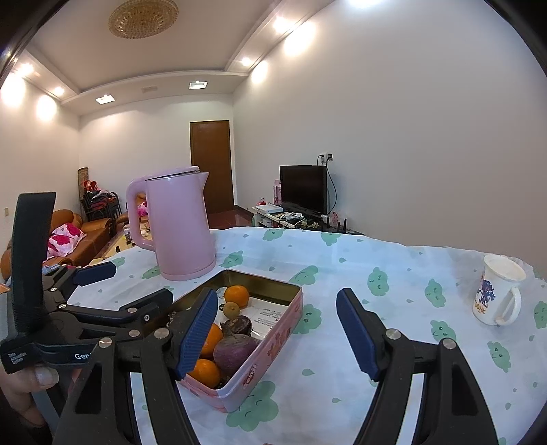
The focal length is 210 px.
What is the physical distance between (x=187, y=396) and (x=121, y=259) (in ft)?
1.385

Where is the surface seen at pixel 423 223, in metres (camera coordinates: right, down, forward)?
(0.946, -0.080, 1.112)

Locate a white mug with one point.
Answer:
[496,294]

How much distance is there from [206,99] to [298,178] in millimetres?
3288

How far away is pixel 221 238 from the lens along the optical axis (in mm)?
528

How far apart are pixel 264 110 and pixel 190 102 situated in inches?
80.37

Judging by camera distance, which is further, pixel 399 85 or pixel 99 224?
pixel 99 224

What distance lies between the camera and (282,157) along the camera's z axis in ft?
8.252

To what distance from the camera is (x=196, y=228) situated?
40.8cm

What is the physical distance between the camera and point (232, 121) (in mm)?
3970

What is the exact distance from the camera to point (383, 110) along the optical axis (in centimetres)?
116.0

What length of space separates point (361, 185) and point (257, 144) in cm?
209.0

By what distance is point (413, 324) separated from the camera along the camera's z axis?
24.7 centimetres

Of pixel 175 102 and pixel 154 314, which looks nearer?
pixel 154 314

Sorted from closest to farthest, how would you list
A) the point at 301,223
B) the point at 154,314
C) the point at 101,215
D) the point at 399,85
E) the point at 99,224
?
the point at 154,314, the point at 399,85, the point at 301,223, the point at 99,224, the point at 101,215

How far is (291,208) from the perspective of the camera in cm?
227.8

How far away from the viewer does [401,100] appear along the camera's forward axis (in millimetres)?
1007

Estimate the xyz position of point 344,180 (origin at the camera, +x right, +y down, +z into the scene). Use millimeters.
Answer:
(582, -475, 1681)
